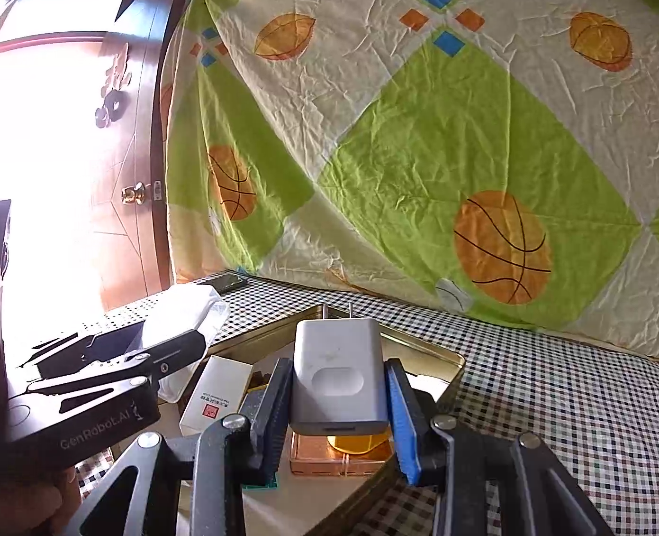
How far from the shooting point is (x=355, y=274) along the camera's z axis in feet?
1.690

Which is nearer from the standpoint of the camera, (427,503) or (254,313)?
(427,503)

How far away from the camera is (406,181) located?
40.7cm

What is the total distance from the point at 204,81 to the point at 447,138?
552 millimetres

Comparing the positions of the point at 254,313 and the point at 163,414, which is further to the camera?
the point at 254,313

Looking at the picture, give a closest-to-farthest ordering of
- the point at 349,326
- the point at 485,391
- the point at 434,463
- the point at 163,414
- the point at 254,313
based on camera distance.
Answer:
1. the point at 434,463
2. the point at 349,326
3. the point at 163,414
4. the point at 485,391
5. the point at 254,313

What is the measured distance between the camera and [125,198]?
66.3 cm

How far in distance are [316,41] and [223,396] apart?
549 mm

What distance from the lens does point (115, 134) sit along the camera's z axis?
0.740 metres

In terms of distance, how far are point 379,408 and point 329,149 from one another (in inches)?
17.03

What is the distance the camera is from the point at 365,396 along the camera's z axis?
3.87 inches

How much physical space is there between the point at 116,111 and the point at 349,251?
984mm

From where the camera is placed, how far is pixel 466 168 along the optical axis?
1.173 ft

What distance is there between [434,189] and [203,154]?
507 mm

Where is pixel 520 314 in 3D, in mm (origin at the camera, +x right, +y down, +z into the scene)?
(290, 65, 370)

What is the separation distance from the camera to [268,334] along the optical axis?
31.7 centimetres

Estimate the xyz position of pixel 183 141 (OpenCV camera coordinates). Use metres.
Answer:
(-0.356, -0.316, 0.602)

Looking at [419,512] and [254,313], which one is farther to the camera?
[254,313]

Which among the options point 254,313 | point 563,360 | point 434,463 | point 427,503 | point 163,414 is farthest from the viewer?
point 254,313

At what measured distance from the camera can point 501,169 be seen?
0.333 metres

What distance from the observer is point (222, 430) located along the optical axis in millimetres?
69

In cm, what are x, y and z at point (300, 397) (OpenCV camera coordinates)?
(-1.1, 4.8, 10.1)

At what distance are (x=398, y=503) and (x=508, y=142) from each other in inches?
16.78
